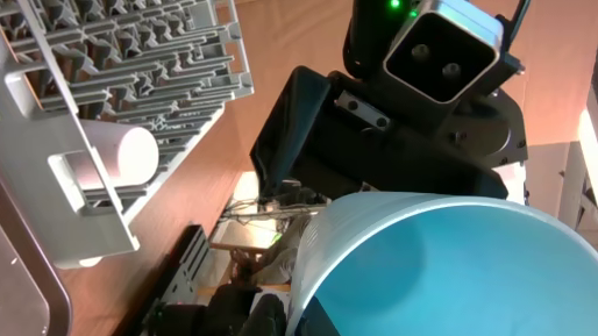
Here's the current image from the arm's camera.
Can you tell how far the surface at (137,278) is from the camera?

19.9 inches

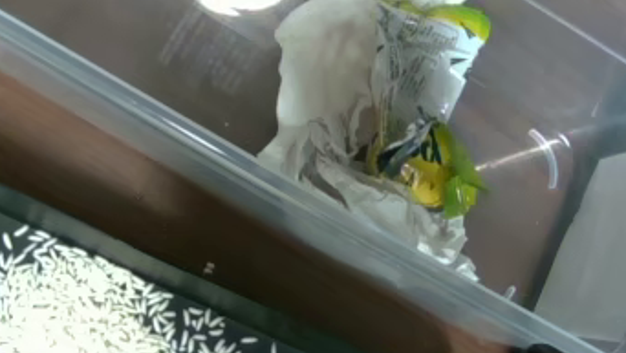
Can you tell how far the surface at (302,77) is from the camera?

10.1 inches

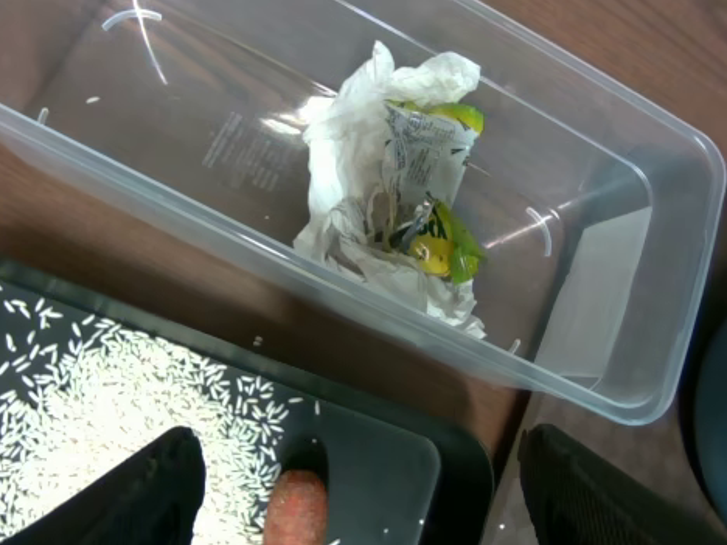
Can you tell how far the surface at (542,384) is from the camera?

7.2 inches

